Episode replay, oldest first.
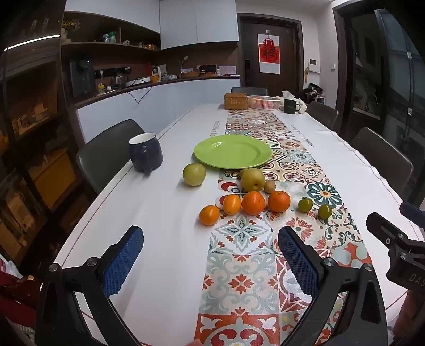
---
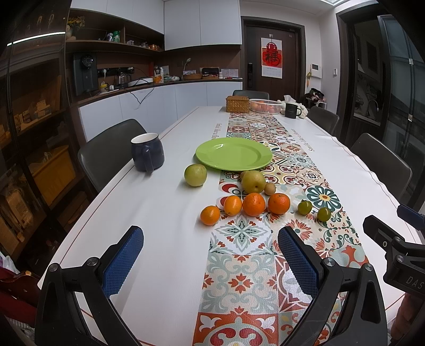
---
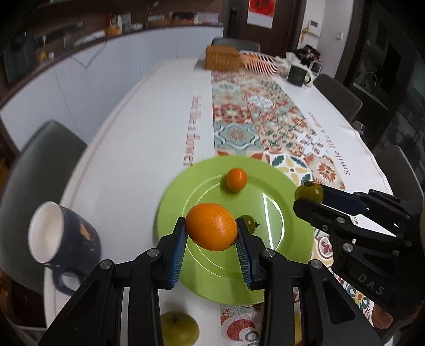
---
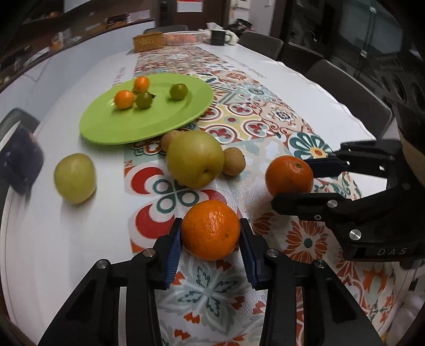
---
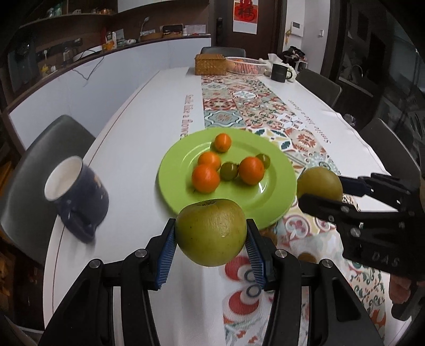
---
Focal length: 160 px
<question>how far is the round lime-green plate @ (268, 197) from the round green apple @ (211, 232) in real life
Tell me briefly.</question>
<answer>roughly 16.3 centimetres</answer>
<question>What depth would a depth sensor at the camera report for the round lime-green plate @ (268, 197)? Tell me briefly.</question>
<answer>22.7 centimetres, roughly.</answer>
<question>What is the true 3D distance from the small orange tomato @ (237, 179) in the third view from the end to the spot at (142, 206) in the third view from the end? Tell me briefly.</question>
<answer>~14.4 centimetres</answer>
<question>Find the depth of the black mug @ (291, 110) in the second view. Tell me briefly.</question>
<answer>It's roughly 92.4 centimetres from the lens.</answer>
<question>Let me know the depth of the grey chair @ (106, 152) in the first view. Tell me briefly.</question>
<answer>Maybe 45.4 centimetres.</answer>
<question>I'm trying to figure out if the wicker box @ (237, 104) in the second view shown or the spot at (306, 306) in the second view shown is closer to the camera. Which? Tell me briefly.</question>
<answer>That would be the spot at (306, 306) in the second view shown.</answer>
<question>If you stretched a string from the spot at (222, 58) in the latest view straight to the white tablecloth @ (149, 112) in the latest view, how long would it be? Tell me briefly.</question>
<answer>I'd say 51.5 centimetres.</answer>
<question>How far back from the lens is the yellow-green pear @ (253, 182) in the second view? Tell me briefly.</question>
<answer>Its depth is about 30.6 centimetres.</answer>
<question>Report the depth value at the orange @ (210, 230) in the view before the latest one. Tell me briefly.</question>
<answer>That's 9.2 centimetres.</answer>
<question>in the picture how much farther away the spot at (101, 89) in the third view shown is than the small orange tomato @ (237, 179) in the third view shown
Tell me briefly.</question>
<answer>The spot at (101, 89) in the third view shown is farther by 59.8 centimetres.</answer>
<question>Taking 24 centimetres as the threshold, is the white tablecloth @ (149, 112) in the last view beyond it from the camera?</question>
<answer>yes</answer>
